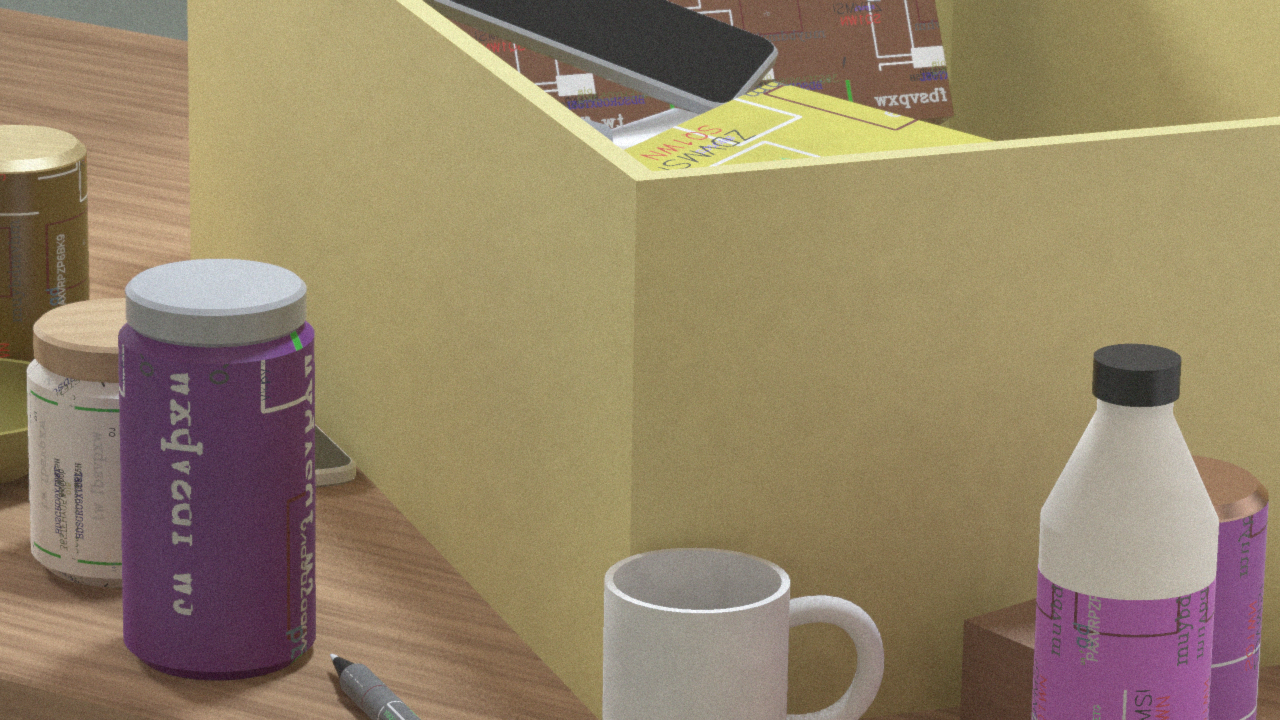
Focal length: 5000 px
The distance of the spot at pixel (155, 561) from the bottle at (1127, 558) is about 1.3 ft.
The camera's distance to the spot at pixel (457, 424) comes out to 6.6 ft.
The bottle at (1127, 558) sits 5.6 ft from the camera.
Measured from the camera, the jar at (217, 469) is 6.2 ft away.
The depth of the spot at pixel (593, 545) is 6.1 ft.
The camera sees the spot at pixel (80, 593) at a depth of 6.6 ft.
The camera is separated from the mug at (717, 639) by 5.8 ft.
